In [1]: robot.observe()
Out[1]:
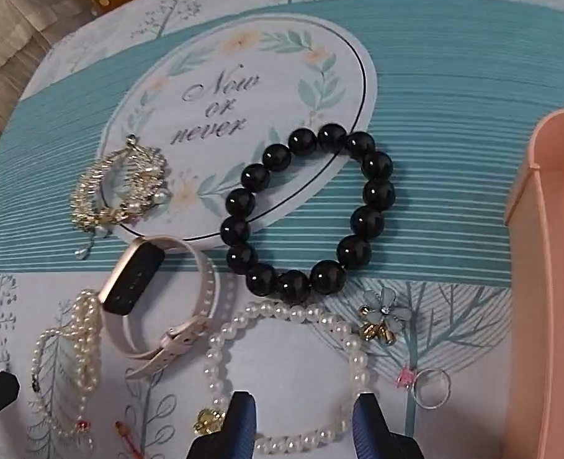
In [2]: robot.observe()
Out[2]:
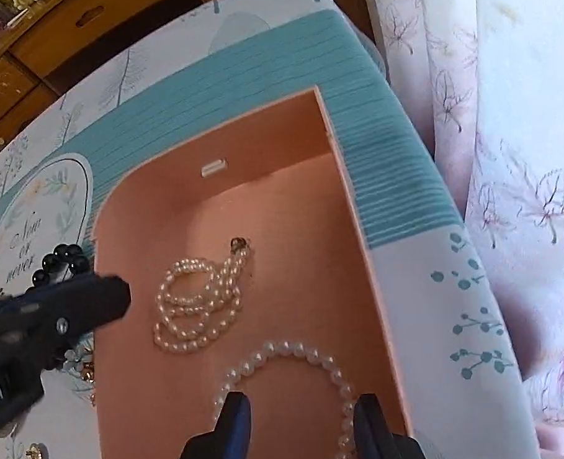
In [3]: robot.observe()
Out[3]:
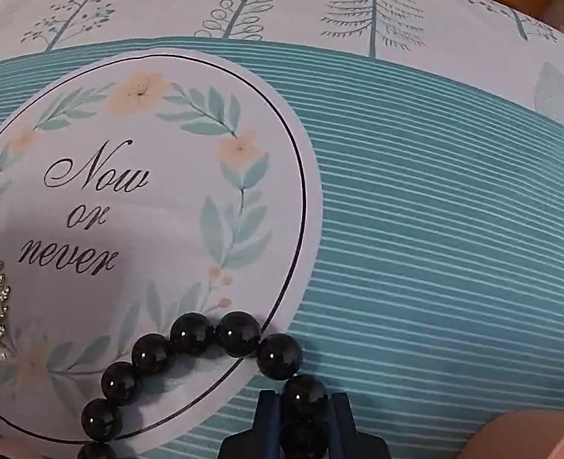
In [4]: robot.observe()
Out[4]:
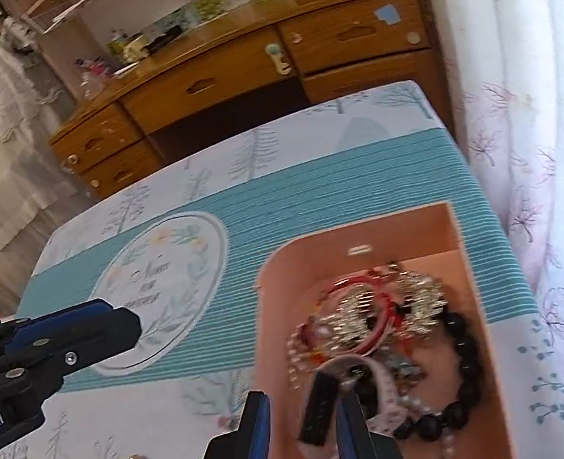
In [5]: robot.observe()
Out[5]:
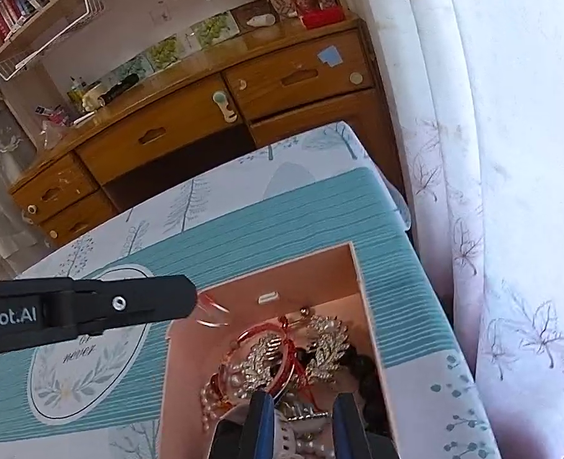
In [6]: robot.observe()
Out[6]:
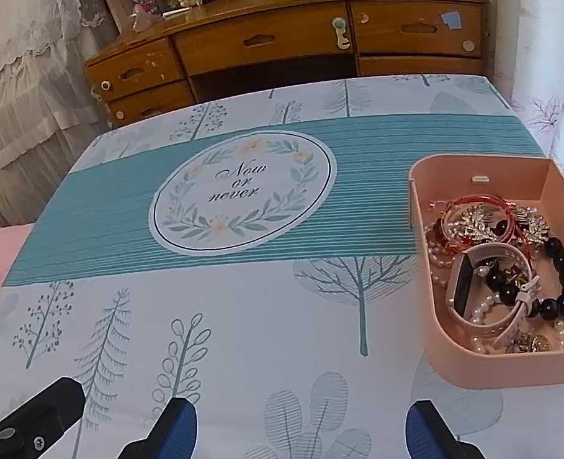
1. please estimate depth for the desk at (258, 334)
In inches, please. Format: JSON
{"result_in": 10.4}
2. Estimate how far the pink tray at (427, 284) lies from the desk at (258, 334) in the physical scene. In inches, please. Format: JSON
{"result_in": 4.8}
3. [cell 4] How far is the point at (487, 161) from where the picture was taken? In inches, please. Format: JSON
{"result_in": 25.9}
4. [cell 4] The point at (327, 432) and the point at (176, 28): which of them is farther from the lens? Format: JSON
{"result": "point at (176, 28)"}
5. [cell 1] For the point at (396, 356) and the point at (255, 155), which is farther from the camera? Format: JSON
{"result": "point at (255, 155)"}
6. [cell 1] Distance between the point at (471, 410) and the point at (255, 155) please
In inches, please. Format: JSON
{"result_in": 6.7}
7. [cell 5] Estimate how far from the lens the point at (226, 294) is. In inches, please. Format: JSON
{"result_in": 10.3}
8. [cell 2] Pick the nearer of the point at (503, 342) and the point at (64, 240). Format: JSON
{"result": "point at (503, 342)"}
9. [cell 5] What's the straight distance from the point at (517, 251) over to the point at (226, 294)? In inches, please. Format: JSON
{"result_in": 9.8}
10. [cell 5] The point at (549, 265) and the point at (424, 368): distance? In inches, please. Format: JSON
{"result_in": 6.1}
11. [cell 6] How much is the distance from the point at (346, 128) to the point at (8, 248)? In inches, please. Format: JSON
{"result_in": 31.6}
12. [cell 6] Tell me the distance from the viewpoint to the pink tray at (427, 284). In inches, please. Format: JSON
{"result_in": 8.3}
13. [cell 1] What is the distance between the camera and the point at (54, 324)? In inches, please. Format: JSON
{"result_in": 8.7}
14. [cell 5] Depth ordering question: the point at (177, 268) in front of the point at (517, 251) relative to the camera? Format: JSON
{"result": false}
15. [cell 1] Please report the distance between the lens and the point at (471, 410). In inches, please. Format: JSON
{"result_in": 5.1}
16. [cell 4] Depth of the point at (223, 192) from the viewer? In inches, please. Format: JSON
{"result_in": 17.5}
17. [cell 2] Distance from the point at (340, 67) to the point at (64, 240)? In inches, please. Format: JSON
{"result_in": 9.8}
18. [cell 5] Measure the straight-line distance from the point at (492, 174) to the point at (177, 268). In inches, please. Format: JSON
{"result_in": 12.2}
